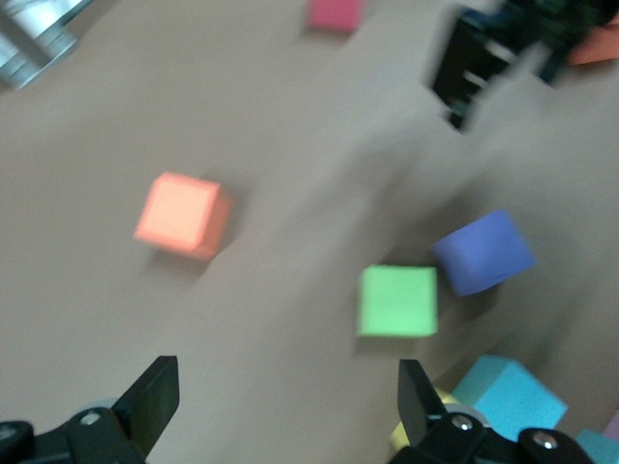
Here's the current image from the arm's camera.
Sorting by position in the frame with the lowest in the image listed first, which of the blue cube located at (485, 253) or the light blue block located at (603, 449) comes first?
Answer:
the light blue block
Suppose each object is pasted where the other one was. Is the light blue block located at (603, 449) now to the right or left of the green block located at (398, 294)?
Answer:
left
Measuring each object's horizontal distance from the right edge of the image, which is farther, the light blue block located at (603, 449) or the green block located at (398, 294)?
Answer:
the green block
When the blue cube located at (485, 253) is dragged toward the photo's centre, which side of it leads, left or right?
Answer:
left
